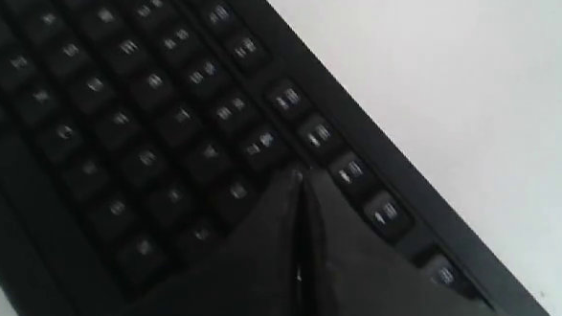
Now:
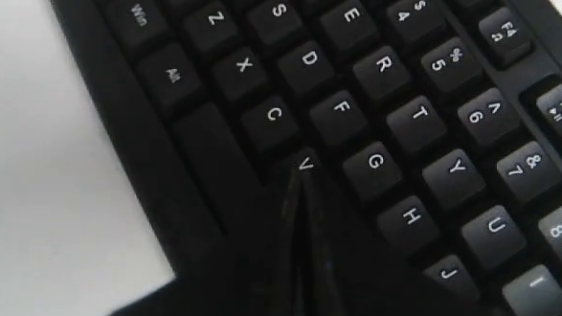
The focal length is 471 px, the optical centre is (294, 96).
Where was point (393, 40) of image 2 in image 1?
[164, 64]
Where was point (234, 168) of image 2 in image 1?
[40, 181]
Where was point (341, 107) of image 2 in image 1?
[124, 121]
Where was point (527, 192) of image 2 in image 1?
[264, 165]
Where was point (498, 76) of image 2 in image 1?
[244, 81]
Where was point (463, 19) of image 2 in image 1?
[216, 41]
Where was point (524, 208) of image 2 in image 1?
[264, 178]
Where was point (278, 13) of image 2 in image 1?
[72, 54]
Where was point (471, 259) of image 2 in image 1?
[225, 223]
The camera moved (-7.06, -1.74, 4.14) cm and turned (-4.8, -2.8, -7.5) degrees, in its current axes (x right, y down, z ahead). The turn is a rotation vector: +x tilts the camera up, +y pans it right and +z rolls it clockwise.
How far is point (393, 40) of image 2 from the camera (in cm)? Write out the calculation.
In image 1: (164, 64)
Lens distortion: small
Corrected for the turn = (164, 64) rotated by (4.8, 2.8, 7.5) degrees = (195, 10)
Shift in x = 195 - 393 = -198 px
Pixels from centre = 195 - 294 = -99 px
Depth = (focal length * move right - pixels from centre * move ahead) / shift = (471 * (-7.06) - (-99) * 4.14) / (-198) = (-3325.26 - (-409.86)) / (-198) = -2915.4 / (-198) = 14.7 cm
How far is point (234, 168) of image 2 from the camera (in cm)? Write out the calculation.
In image 1: (40, 181)
Lens distortion: small
Corrected for the turn = (40, 181) rotated by (4.8, 2.8, 7.5) degrees = (65, 108)
Shift in x = 65 - 234 = -169 px
Pixels from centre = 65 - 294 = -229 px
Depth = (focal length * move right - pixels from centre * move ahead) / shift = (471 * (-7.06) - (-229) * 4.14) / (-169) = (-3325.26 - (-948.06)) / (-169) = -2377.2 / (-169) = 14.1 cm
